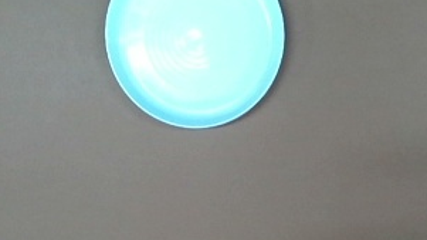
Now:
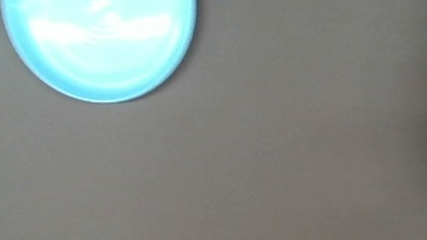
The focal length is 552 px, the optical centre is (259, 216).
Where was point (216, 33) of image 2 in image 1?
[302, 62]
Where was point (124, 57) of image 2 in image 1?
[215, 85]
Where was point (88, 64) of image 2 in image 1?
[181, 92]
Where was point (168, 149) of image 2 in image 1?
[253, 172]
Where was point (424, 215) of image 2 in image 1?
out of view
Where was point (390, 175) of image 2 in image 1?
out of view
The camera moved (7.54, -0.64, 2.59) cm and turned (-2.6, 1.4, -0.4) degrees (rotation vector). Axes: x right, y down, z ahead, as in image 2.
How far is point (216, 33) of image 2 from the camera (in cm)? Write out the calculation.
In image 1: (302, 62)
Lens distortion: small
With the camera's turn undone = (302, 62) rotated by (2.6, -1.4, 0.4) degrees = (290, 35)
Shift in x = 290 − 216 = 74 px
Pixels from centre = 290 − 259 = 31 px
Depth = (focal length × move right − pixels from centre × move ahead) / shift = (552 × 7.54 − 31 × 2.59) / 74 = (4162.08 − 80.29) / 74 = 4081.79 / 74 = 55.2 cm
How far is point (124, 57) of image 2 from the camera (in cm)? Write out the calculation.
In image 1: (215, 85)
Lens distortion: small
With the camera's turn undone = (215, 85) rotated by (2.6, -1.4, 0.4) degrees = (202, 58)
Shift in x = 202 − 124 = 78 px
Pixels from centre = 202 − 259 = -57 px
Depth = (focal length × move right − pixels from centre × move ahead) / shift = (552 × 7.54 − (-57) × 2.59) / 78 = (4162.08 − (-147.63)) / 78 = 4309.71 / 78 = 55.3 cm
